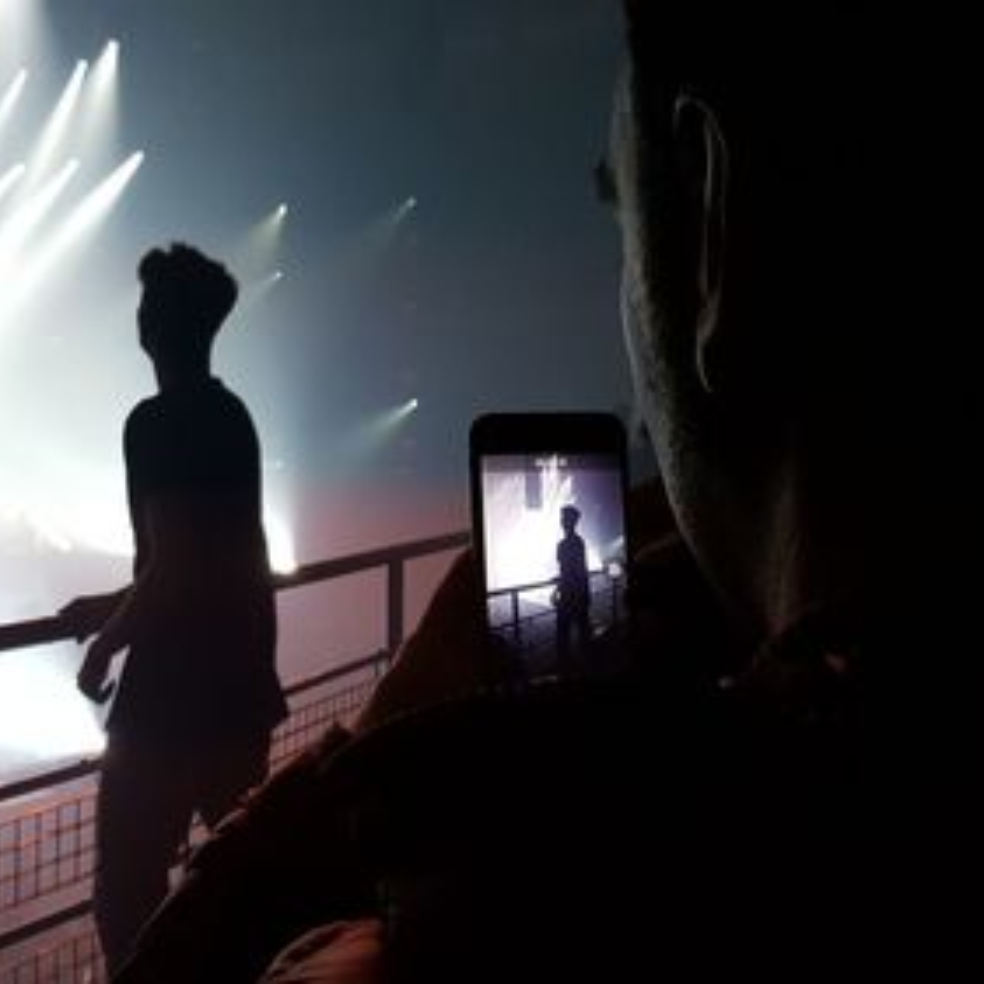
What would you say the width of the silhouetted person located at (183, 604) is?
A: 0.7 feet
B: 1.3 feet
B: 1.3 feet

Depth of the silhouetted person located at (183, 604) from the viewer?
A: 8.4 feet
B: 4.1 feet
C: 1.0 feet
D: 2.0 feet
A: 8.4 feet

